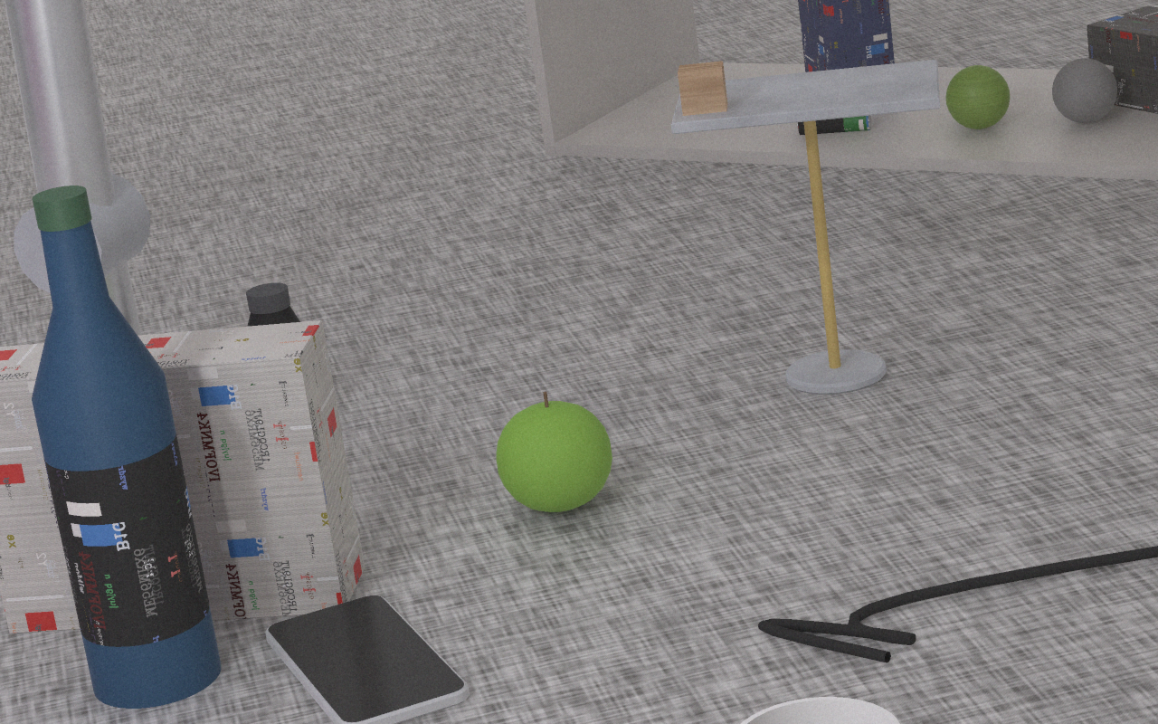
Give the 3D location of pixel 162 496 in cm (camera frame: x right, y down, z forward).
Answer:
(-23.7, 7.6, 154.3)

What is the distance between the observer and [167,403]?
154.8 centimetres

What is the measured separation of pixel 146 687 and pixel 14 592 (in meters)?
0.160

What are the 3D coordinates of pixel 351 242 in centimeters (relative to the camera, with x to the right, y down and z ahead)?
(-20.0, -10.6, 239.4)

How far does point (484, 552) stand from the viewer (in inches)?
67.74

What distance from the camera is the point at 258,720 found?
1.540m

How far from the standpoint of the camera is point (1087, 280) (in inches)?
80.79

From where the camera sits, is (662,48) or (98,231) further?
(662,48)

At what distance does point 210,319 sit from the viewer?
2.241m

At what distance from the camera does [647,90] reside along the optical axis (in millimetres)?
2706

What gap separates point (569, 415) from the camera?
5.715 feet

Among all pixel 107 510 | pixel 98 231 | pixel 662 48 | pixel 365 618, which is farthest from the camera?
pixel 662 48

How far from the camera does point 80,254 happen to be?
1.507 meters

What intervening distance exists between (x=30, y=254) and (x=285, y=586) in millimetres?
370

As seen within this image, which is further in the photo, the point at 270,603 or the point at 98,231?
the point at 98,231

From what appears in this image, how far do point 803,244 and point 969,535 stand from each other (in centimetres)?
60.8

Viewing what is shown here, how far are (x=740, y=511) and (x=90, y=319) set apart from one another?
0.448 meters
